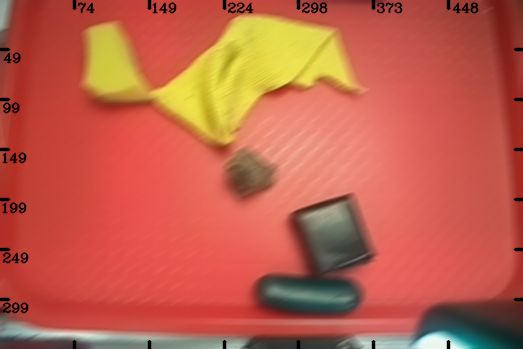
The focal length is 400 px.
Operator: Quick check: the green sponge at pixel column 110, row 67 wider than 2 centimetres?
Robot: yes
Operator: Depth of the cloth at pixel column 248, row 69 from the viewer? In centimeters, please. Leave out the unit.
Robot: 33.6
